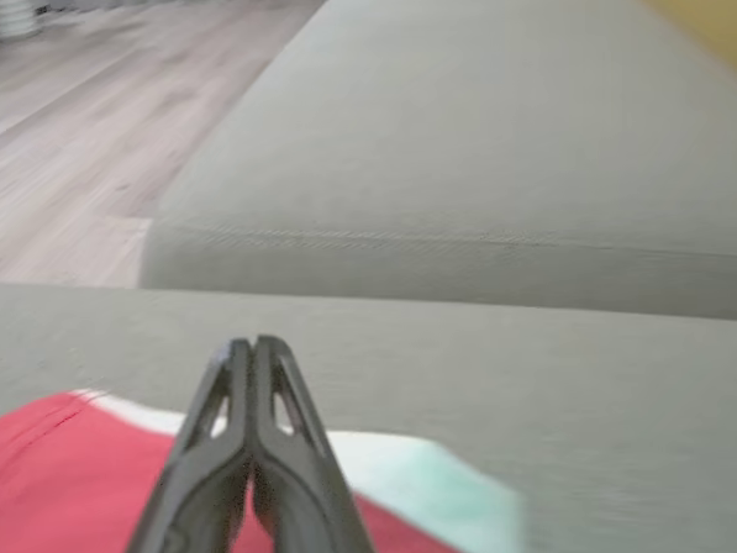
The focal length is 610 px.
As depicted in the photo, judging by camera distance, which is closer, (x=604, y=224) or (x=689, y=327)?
(x=689, y=327)

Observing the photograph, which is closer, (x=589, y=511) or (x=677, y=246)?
(x=589, y=511)

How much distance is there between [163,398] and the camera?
238 millimetres

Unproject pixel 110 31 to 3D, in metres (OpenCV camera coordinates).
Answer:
(-1.231, -1.189, 2.807)

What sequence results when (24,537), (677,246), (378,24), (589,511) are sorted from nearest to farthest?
(24,537) < (589,511) < (677,246) < (378,24)

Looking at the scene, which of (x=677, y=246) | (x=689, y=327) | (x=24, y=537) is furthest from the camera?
(x=677, y=246)

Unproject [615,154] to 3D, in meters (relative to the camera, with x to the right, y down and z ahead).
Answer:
(0.177, -0.088, 0.493)

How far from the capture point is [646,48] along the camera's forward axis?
2.372 feet

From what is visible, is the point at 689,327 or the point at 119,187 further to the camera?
the point at 119,187

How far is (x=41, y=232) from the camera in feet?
3.75

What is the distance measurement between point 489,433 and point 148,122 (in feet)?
5.44

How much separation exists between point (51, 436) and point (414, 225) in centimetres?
32.3

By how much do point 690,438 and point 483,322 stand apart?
0.10 metres

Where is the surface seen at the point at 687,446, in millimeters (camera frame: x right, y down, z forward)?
(109, 59, 232)

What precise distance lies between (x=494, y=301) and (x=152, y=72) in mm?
2042

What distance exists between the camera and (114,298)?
31.8 cm

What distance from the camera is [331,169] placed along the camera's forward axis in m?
0.49

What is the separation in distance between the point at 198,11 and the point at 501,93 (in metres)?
2.94

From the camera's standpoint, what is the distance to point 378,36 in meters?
0.80

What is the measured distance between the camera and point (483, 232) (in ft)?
1.47

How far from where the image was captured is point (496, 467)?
21.5 centimetres

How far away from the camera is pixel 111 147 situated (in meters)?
1.53

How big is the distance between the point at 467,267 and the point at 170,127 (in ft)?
4.55
